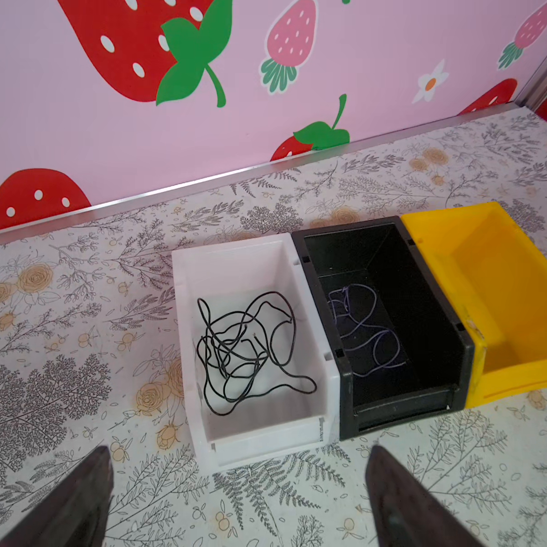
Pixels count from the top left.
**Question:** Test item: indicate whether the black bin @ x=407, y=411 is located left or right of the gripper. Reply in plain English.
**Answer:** Relative to the gripper, the black bin @ x=407, y=411 is on the right.

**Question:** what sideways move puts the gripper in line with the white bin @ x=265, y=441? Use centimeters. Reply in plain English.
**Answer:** Compared with the fingertips, the white bin @ x=265, y=441 sits off to the side by 1.8 cm right.

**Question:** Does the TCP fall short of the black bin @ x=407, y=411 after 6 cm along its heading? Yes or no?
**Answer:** Yes

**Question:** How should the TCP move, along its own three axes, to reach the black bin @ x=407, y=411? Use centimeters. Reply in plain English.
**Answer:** Using the gripper's own axes, the move from the fingertips to the black bin @ x=407, y=411 is 14.2 cm right, 12.4 cm down and 12.7 cm forward.

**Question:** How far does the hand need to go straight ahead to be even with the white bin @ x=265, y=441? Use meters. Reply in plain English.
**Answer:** Looking down the gripper's axis, the fingertips are behind the white bin @ x=265, y=441 by 0.103 m.

